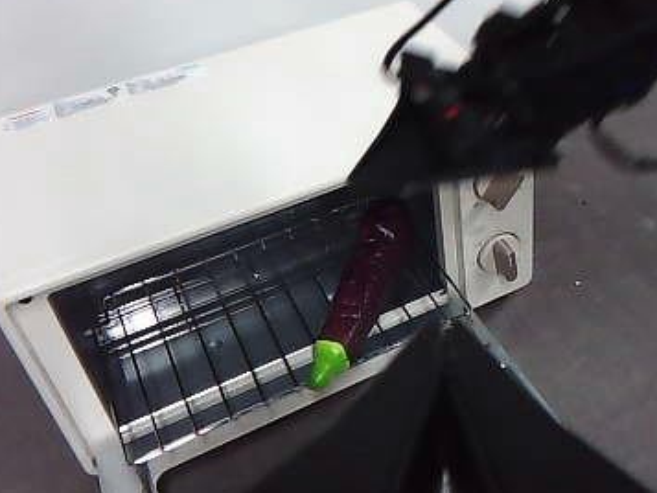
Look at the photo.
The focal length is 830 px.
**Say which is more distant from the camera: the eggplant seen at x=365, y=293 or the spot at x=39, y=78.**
the spot at x=39, y=78

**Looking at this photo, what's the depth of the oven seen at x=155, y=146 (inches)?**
23.2 inches

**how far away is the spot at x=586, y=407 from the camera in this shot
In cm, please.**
62.0 centimetres

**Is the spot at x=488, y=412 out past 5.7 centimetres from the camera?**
yep

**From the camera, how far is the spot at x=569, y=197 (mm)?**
793 millimetres

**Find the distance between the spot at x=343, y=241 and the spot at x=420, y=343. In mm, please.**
609 millimetres

